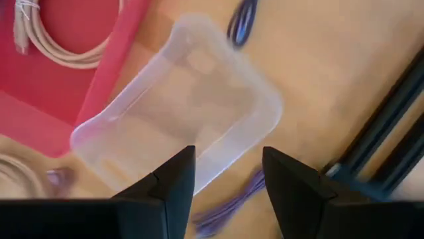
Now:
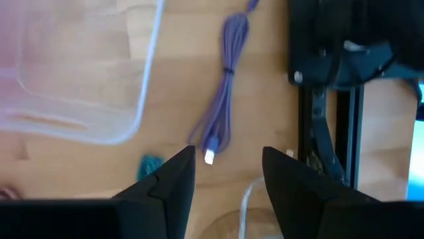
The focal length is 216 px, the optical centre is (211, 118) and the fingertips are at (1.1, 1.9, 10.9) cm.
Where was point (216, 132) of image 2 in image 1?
[212, 225]
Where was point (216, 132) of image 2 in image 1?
[212, 225]
